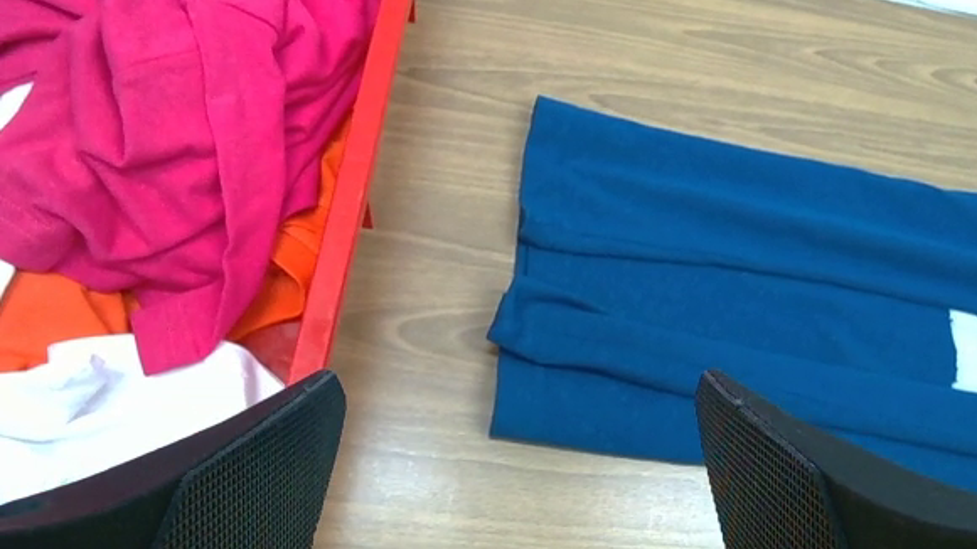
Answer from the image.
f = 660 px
How far in front of the tool tip does the blue cloth near column 900, row 312 sit along the gripper's pointing direction, ignoring sideways offset? Tell me briefly.

172 mm more.

Is the blue cloth near column 900, row 312 to the gripper's left or to its right? Answer in a sentence.

Pretty sure it's right.

